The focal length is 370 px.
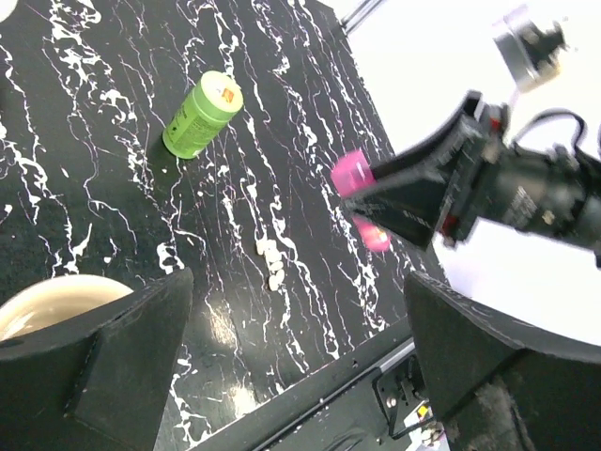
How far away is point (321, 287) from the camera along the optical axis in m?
0.528

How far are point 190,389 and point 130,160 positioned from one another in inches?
9.95

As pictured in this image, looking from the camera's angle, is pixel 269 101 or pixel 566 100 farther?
pixel 566 100

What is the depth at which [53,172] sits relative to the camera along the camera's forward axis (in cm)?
34.8

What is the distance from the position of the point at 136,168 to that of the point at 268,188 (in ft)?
0.597

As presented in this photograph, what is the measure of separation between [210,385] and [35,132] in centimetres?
30.4

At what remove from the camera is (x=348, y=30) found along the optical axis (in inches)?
36.31

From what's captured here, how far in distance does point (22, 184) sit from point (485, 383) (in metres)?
0.391

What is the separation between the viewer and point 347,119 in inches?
28.87

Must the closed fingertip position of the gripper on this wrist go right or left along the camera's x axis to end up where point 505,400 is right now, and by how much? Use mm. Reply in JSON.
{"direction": "right", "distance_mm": 44}

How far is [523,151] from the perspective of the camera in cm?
24.1

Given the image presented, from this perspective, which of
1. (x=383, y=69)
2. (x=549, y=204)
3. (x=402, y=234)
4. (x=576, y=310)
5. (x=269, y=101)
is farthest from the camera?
(x=383, y=69)

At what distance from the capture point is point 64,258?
330 millimetres

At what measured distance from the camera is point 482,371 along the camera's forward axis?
0.085 meters

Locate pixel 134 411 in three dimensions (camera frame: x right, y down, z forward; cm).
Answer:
(-4.5, 4.9, 9.7)

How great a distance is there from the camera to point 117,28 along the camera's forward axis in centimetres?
45.3

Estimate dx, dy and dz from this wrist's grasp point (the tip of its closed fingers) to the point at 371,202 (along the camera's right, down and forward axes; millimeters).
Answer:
(57, -40, 140)

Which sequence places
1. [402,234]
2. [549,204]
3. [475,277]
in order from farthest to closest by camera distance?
[475,277] > [402,234] > [549,204]

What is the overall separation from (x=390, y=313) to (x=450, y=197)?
39.7cm

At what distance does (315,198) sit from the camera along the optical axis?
0.585 meters

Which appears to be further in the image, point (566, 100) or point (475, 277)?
point (475, 277)

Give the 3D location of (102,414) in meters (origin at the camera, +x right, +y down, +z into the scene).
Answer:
(-0.045, 0.042, 0.082)

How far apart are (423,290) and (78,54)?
1.509ft

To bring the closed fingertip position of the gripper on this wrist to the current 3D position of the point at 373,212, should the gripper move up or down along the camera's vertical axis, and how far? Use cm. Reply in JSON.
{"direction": "up", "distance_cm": 3.2}

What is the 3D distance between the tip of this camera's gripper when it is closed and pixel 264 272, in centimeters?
32.7

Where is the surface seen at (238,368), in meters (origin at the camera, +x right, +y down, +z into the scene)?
(-0.071, 0.155, 0.403)

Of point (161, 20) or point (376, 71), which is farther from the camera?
point (376, 71)
